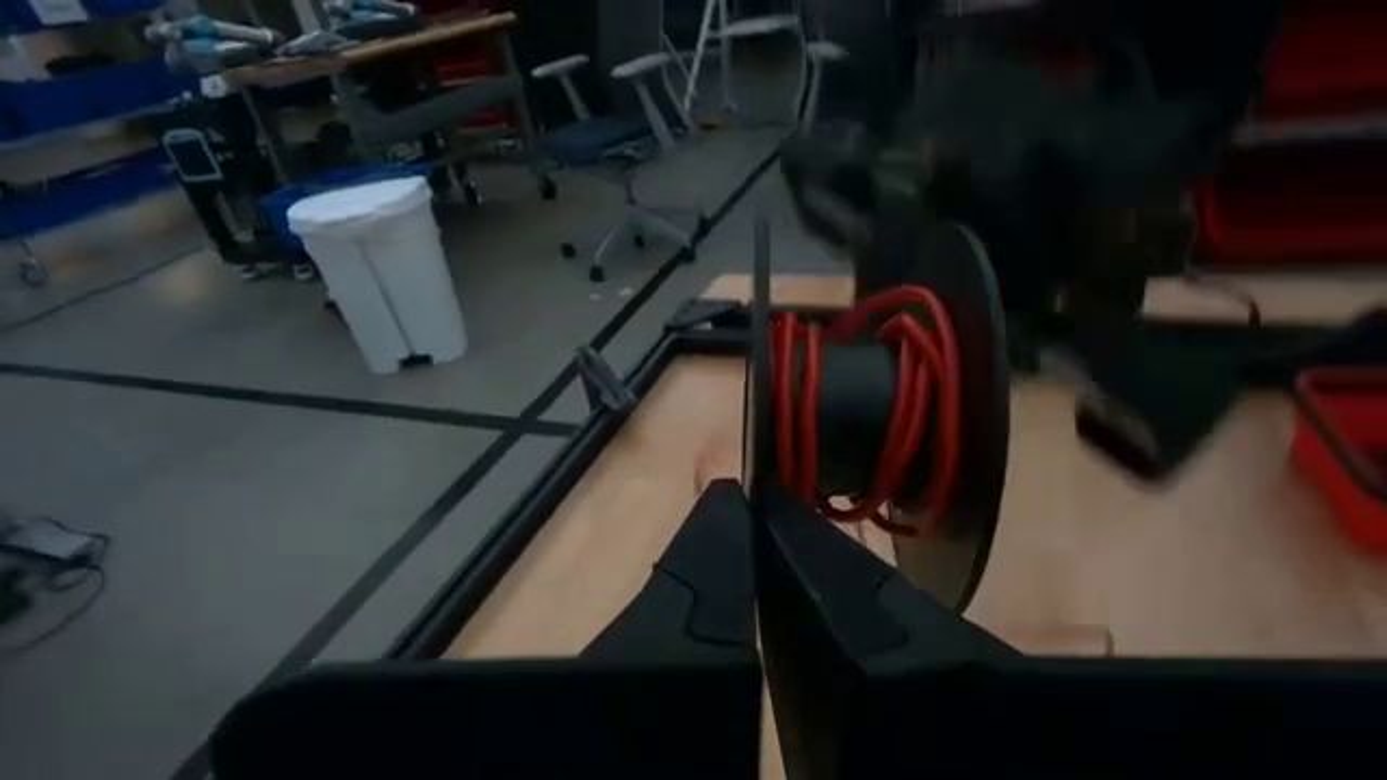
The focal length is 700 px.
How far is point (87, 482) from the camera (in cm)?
220.8
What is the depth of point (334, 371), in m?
2.59
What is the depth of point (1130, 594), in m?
0.38
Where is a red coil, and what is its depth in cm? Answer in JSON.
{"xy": [926, 345], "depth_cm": 12.9}
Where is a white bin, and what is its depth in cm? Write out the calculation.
Position in the image: (363, 226)
Opposite edges: (354, 187), (398, 362)
Size in pixels = sqrt((398 - 354)^2 + (362 - 187)^2) = 180 px
True size: about 60.6 cm
Depth = focal length * true size / size in pixels = 700 * 60.6 / 180 = 235.7 cm
